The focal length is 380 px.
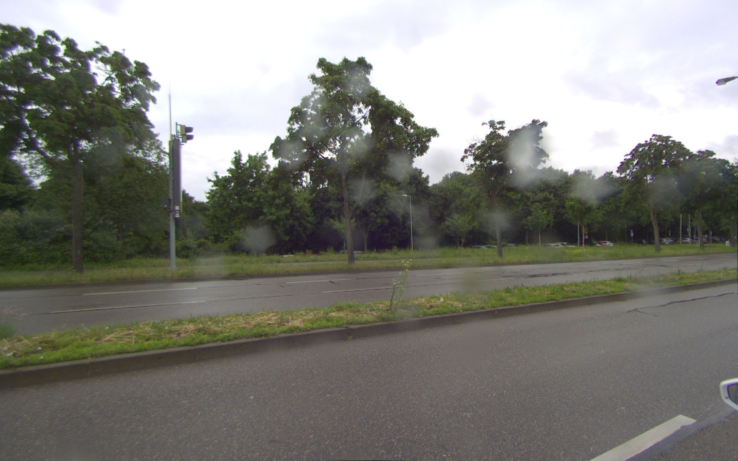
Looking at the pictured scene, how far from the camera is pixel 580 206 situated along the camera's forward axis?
31556mm

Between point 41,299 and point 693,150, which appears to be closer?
point 41,299

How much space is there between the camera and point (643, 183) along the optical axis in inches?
1582

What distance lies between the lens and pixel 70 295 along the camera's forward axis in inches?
391

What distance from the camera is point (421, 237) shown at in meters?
49.9

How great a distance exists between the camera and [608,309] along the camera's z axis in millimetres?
7495

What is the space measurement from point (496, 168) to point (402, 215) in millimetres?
21559

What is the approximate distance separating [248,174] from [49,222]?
1945cm

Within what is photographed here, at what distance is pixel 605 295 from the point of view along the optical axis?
8.92 m

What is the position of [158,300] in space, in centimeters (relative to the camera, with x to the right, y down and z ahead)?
(-490, 149, 869)

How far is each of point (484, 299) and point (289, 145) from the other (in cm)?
1419

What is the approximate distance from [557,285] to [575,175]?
2998 inches

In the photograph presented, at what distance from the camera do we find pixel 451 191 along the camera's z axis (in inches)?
2023

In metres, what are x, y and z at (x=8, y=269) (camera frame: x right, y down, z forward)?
(-13.83, 1.34, 14.41)

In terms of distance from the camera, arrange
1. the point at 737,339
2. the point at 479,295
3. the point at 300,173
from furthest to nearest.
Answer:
the point at 300,173 → the point at 479,295 → the point at 737,339

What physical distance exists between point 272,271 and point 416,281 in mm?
7531

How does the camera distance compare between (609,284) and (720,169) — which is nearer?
(609,284)

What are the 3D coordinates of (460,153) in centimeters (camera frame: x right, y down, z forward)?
(618, -534, 2627)

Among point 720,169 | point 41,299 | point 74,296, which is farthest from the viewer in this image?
point 720,169

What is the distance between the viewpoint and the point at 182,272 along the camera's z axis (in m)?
15.4

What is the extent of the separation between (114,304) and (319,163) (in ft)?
49.4

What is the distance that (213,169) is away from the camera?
37.7 meters

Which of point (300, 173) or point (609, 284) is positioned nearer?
point (609, 284)
